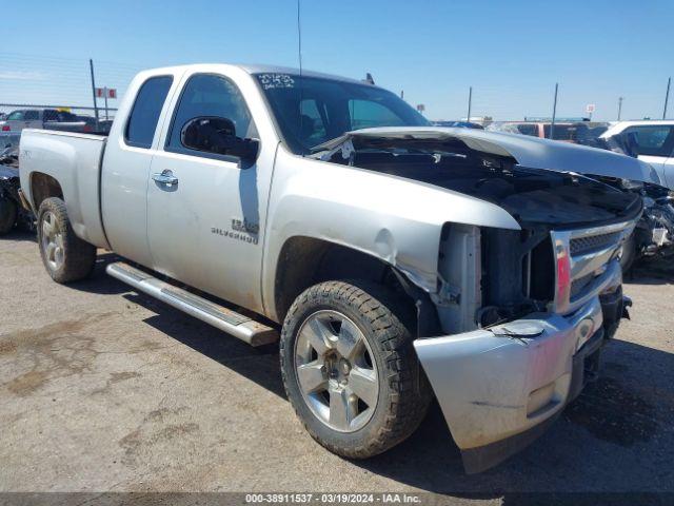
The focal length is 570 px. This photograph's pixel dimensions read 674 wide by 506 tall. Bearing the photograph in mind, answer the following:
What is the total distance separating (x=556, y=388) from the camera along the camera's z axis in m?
2.54

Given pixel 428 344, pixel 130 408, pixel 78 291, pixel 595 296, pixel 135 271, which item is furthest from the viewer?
pixel 78 291

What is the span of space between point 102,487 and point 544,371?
6.90ft

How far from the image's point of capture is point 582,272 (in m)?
2.70

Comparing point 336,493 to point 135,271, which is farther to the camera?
point 135,271

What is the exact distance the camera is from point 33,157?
5695 mm

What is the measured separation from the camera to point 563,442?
3146mm

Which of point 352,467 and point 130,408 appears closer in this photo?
point 352,467

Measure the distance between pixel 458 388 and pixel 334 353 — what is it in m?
0.77

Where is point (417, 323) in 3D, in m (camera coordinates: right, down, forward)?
(0.37, 0.32, 2.65)

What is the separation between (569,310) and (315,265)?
4.49 ft

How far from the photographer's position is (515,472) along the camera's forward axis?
113 inches

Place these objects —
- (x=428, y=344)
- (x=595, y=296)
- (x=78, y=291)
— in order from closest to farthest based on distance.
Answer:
1. (x=428, y=344)
2. (x=595, y=296)
3. (x=78, y=291)

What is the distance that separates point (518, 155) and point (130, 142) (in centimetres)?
311

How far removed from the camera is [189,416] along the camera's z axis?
11.0 ft

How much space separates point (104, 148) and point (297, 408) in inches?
111

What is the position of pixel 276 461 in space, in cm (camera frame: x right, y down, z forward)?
(-31, 107, 293)

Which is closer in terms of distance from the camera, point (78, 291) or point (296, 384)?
point (296, 384)

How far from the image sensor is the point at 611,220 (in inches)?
112

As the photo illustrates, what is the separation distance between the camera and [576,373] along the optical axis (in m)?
2.61

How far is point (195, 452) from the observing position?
3.00 meters

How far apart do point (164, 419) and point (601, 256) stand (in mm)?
2551

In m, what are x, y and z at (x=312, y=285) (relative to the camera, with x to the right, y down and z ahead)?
(-0.15, 0.19, 3.38)
